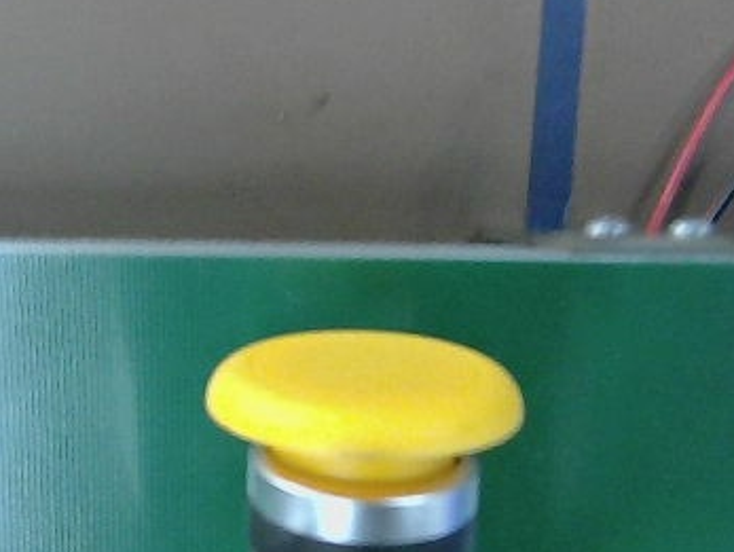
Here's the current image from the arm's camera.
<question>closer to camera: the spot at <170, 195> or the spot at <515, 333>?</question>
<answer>the spot at <515, 333></answer>
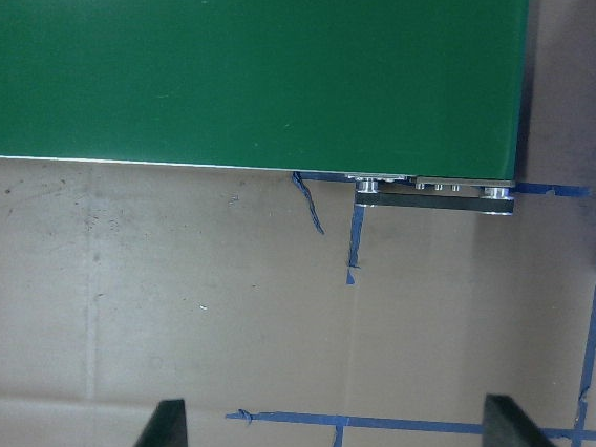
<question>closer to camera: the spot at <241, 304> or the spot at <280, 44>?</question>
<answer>the spot at <280, 44></answer>
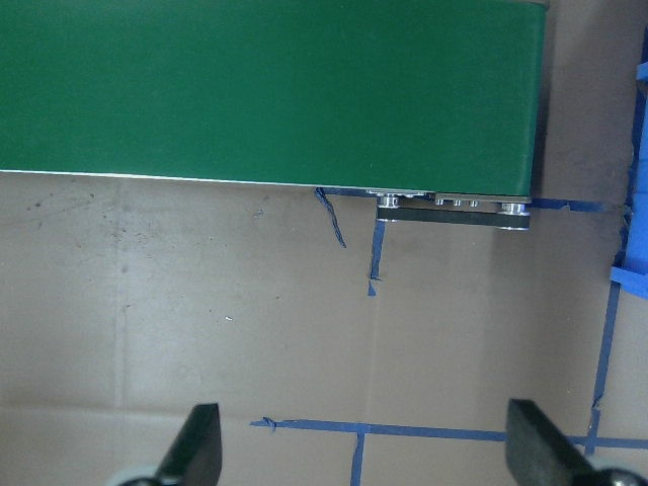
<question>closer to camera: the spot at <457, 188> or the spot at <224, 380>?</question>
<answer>the spot at <457, 188></answer>
